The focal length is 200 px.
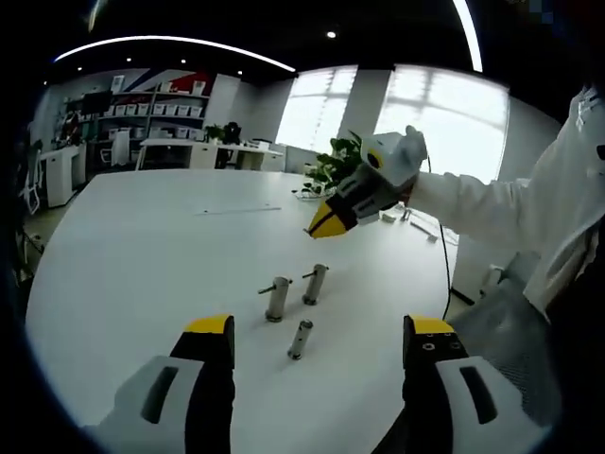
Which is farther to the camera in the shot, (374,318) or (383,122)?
(383,122)

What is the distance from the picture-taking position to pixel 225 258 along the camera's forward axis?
34.0 centimetres

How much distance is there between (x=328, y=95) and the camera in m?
3.078

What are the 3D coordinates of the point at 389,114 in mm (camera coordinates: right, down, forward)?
(1045, -1625, 2328)

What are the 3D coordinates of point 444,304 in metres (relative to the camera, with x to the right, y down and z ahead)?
(0.305, 0.172, 0.378)

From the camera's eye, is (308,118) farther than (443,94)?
Yes

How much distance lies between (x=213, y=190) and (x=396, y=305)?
0.681 metres

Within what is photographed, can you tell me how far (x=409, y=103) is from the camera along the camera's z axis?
2.100 metres

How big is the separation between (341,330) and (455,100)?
2.856 m

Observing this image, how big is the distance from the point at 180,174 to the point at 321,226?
0.840 meters

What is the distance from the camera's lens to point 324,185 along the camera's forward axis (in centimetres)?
86.0

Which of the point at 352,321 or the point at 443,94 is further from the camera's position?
the point at 443,94

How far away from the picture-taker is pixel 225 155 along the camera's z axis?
3.178 metres

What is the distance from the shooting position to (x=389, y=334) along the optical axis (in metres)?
0.273

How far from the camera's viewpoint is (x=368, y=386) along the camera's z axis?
0.182 m

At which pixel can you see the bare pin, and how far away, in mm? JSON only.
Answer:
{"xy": [299, 340], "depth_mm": 191}

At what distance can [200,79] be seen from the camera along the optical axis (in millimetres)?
3414

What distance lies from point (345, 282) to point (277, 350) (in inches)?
8.06
